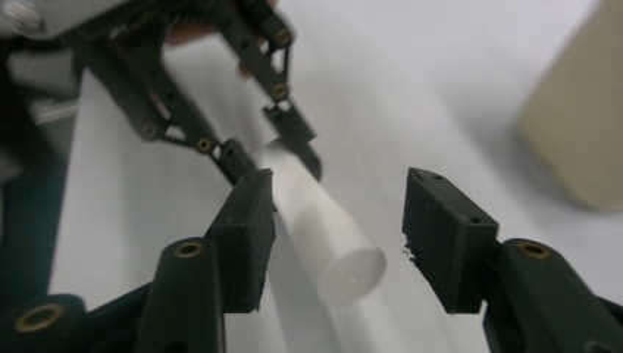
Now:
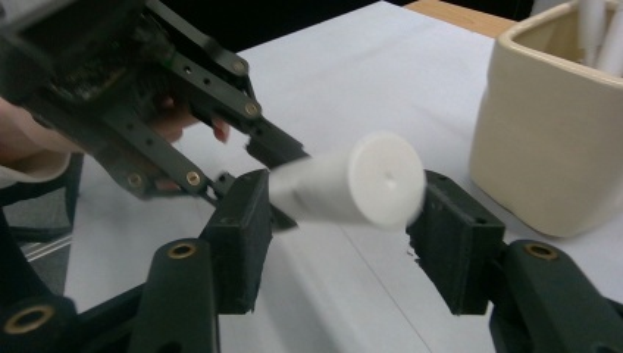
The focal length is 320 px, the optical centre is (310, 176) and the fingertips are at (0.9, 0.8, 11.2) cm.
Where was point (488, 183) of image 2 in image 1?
[538, 139]
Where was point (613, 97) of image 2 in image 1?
out of view
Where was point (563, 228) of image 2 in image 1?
[609, 202]
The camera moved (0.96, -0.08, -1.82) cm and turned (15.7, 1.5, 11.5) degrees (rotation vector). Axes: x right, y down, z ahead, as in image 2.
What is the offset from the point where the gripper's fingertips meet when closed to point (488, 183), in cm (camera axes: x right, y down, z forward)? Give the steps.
In image 1: (538, 139)
Lens distortion: small
Without the rotation = (538, 139) rotated by (-15.7, -1.5, -11.5) degrees = (520, 184)
Parallax in x = 520 - 488 = 32 px
Pixels from centre = 520 - 310 = 210 px
Depth = (focal length * move right - pixels from centre * move ahead) / parallax = (320 * 0.96 - 210 * (-1.82)) / 32 = (307.2 - (-382.2)) / 32 = 689.4 / 32 = 21.5 cm
Right of the camera ~ 12.1 cm
Down from the camera ~ 0.4 cm
Offset = (right, down, depth) - fingertips = (12.1, 0.4, 21.5) - (0.9, 0.8, 11.2) = (11.2, -0.4, 10.3) cm
Between the fingers? no
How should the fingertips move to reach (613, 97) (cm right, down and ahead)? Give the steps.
In image 1: out of view, so can't triangulate
Estimated depth ~ 12.7 cm
Right of the camera = (x - centre x) * depth / focal length = (613 - 310) * 12.7 / 320 = 12.0 cm
Down from the camera = (y - centre y) * depth / focal length = (97 - 176) * 12.7 / 320 = -3.1 cm
Offset = (right, down, depth) - fingertips = (12.0, -3.1, 12.7) - (0.9, 0.8, 11.2) = (11.1, -3.9, 1.5) cm
Between the fingers? no
